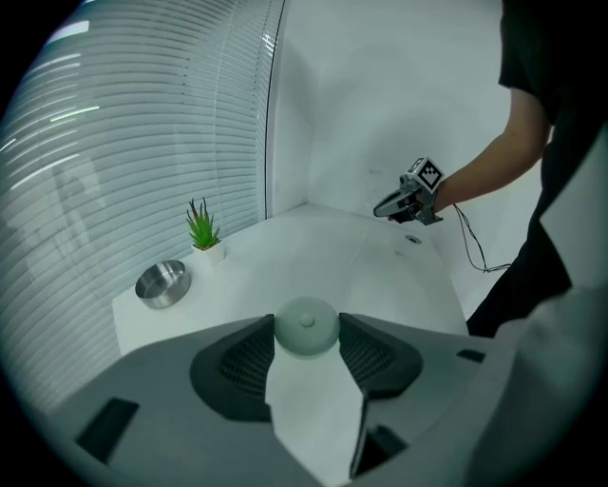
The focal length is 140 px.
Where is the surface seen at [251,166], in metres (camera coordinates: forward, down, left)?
(0.412, -0.244, 0.170)

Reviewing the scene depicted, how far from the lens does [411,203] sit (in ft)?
1.00

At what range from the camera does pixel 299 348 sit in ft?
0.29

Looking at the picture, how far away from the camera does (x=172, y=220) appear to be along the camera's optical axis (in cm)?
25.9

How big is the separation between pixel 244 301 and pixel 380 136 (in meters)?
0.70

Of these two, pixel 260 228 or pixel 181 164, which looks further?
pixel 260 228

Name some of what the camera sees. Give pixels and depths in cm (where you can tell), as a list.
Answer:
- tape measure (306, 324): 9.8 cm
- steel bowl (161, 284)
- small plant (201, 228): 23.9 cm

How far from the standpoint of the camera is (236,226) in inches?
17.24

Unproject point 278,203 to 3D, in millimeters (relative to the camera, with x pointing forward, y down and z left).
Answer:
(548, -158, 101)

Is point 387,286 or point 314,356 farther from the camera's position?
point 387,286

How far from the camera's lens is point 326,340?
0.09m

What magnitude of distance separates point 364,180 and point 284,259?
495 mm

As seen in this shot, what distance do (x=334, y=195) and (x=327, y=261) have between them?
1.429ft

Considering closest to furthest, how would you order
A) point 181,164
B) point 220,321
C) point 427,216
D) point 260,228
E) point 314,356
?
1. point 314,356
2. point 220,321
3. point 181,164
4. point 427,216
5. point 260,228

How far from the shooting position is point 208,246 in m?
0.26

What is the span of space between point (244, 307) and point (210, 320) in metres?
0.06

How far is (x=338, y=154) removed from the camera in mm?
569

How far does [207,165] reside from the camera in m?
0.29
